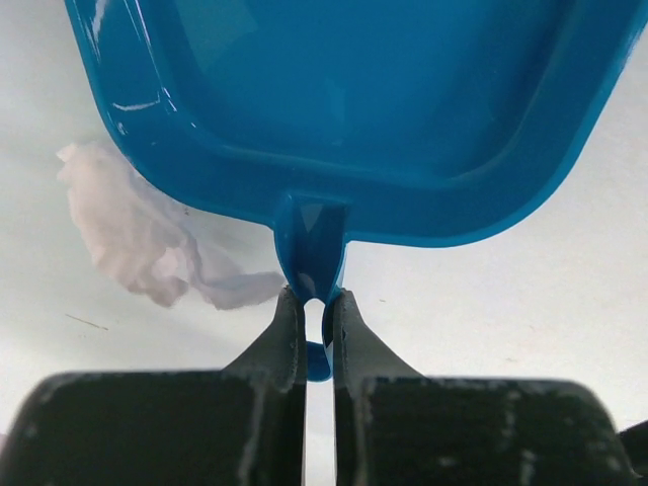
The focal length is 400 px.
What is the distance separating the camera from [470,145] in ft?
0.432

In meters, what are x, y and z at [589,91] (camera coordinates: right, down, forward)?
(0.067, -0.040, 0.100)

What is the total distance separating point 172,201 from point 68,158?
0.144 feet

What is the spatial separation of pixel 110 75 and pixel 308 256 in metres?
0.081

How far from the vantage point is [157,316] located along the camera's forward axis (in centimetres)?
22.1

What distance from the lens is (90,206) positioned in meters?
0.166

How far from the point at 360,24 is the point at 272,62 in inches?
1.19

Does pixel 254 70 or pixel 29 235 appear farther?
pixel 29 235

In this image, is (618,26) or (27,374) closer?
(618,26)

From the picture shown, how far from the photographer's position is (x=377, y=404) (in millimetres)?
34

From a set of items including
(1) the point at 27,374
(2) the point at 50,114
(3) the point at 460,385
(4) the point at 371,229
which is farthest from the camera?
(1) the point at 27,374

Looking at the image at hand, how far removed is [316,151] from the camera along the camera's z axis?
14.1 cm

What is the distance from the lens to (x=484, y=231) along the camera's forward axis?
0.390 feet

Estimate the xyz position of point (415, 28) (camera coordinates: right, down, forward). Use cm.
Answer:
(2.6, -6.5, 11.7)

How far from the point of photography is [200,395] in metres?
0.034

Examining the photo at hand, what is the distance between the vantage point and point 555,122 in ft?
0.365

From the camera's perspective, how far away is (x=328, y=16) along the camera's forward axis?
0.118 meters

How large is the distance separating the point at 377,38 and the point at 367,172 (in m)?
0.042

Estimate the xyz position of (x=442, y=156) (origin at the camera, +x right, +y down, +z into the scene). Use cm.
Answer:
(3.9, -3.1, 13.5)

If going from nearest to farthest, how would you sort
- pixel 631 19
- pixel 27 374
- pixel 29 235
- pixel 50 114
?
pixel 631 19 < pixel 50 114 < pixel 29 235 < pixel 27 374

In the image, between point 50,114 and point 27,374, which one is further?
point 27,374

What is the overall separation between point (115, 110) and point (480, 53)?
11.3 centimetres

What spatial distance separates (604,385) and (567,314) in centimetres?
6.3
